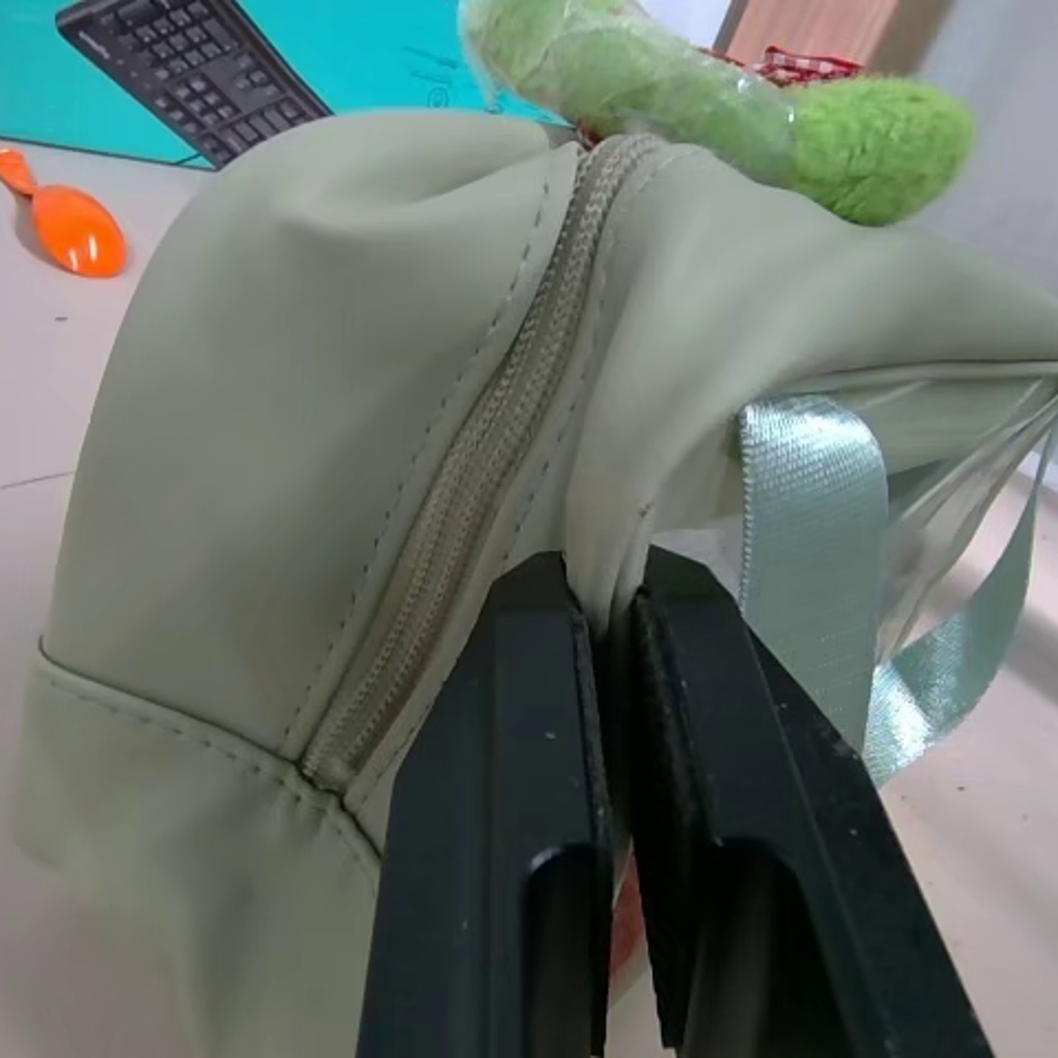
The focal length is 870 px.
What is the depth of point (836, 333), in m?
0.10
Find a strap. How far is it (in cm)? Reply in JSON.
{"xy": [814, 468], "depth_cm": 10.0}
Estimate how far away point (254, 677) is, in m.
0.12
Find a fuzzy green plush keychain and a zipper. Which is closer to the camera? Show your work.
Fuzzy green plush keychain: at (869, 144), depth ≈ 13.6 cm
Zipper: at (497, 435), depth ≈ 10.5 cm
Compare the depths: 10.5 < 13.6
Closer to the camera: zipper
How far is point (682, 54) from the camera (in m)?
0.14
